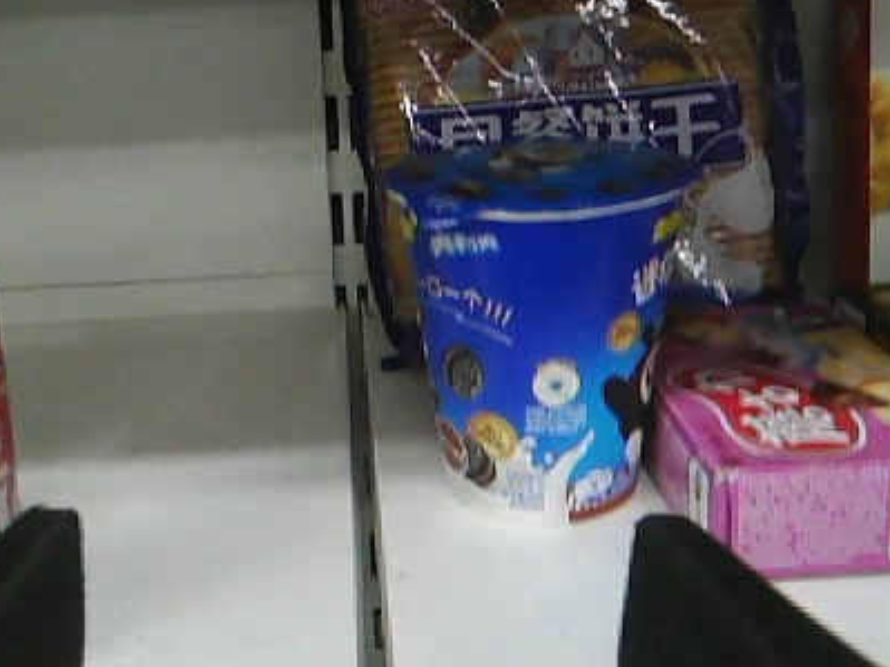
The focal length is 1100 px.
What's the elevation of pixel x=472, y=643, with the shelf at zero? About 0.0 centimetres.
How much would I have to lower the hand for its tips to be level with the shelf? About 11.6 centimetres.
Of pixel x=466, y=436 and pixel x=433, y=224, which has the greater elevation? Pixel x=433, y=224.
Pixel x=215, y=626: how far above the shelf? About 0.0 centimetres.
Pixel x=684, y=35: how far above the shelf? About 13.4 centimetres.
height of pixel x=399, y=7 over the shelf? About 15.2 centimetres.
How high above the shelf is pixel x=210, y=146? About 8.5 centimetres.
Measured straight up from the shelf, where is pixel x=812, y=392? About 3.6 centimetres.
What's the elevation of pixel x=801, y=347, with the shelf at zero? About 3.6 centimetres.
